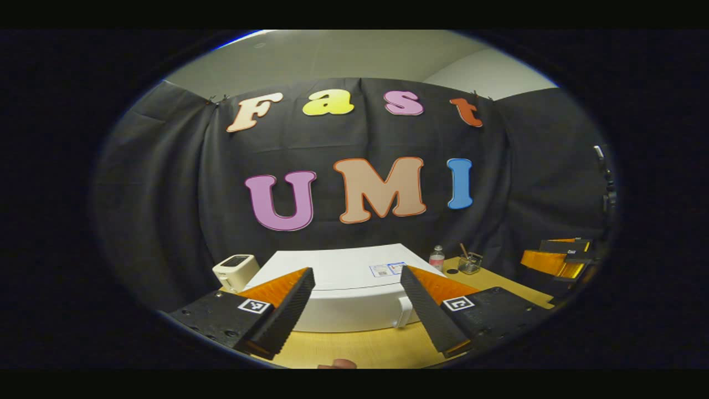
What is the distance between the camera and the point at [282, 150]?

about 57.8 centimeters

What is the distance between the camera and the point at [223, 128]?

about 52.8 centimeters

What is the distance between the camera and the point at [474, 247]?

about 65.4 centimeters

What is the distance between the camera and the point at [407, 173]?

about 60.2 centimeters

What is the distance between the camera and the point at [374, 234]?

about 61.8 centimeters

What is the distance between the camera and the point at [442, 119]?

about 58.5 centimeters

